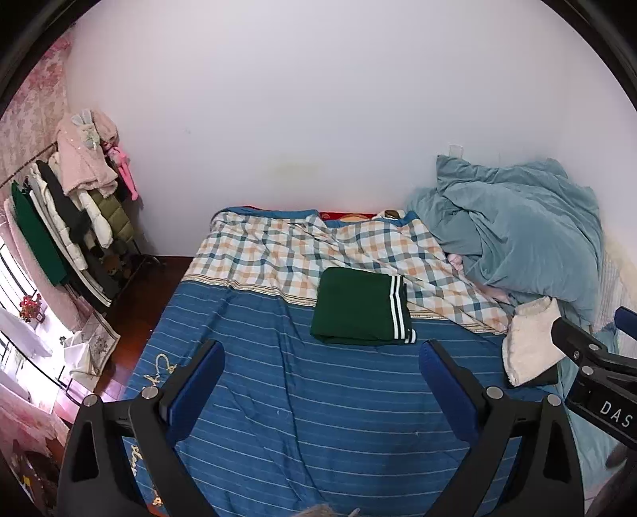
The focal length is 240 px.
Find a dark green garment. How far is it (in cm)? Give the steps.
Location: (360, 306)
Edge pixels: (316, 303), (409, 311)
Apparent size = √((409 - 316)² + (311 - 303)²) = 93 px
Physical size ≈ 30.2 cm
Depth = focal length · physical size / apparent size = 240 · 30.2 / 93 = 77.9 cm
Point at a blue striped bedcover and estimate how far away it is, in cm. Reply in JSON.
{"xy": [279, 398], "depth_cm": 61.2}
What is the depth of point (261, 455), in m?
0.487
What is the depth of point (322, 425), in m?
0.556
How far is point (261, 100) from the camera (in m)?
0.897
